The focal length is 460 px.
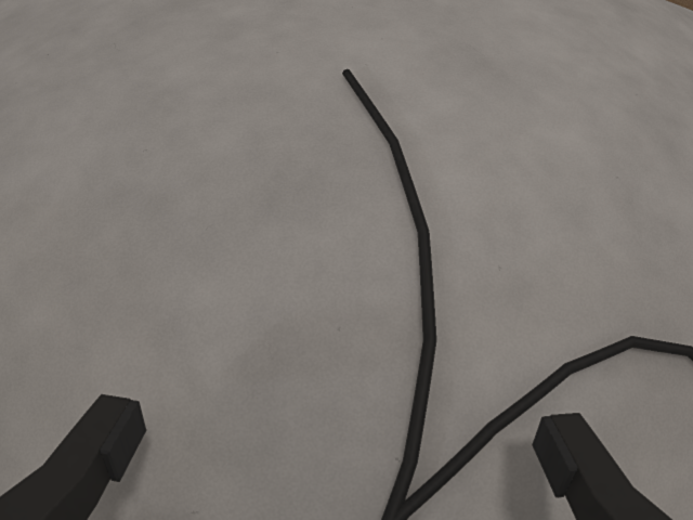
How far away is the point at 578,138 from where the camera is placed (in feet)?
0.580

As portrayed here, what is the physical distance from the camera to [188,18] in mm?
221

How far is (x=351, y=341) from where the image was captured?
12.4 cm

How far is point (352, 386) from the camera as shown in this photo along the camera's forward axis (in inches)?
4.61

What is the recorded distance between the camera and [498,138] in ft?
0.565

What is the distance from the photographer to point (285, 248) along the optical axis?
14.0 centimetres

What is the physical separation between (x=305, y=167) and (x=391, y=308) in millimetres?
61

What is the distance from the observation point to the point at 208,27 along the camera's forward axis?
214 mm

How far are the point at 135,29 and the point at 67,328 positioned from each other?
180mm

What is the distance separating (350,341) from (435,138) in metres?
0.090

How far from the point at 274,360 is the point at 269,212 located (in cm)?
5.0

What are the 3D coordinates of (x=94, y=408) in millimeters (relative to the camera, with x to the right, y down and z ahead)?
(-57, 34, 89)

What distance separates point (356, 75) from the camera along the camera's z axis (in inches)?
7.51

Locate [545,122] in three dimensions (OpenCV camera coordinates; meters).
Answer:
(0.086, -0.060, 0.180)

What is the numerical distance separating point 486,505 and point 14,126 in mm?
242

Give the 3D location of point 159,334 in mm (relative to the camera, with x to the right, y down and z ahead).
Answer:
(-53, 21, 122)

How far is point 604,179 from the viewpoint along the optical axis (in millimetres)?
164
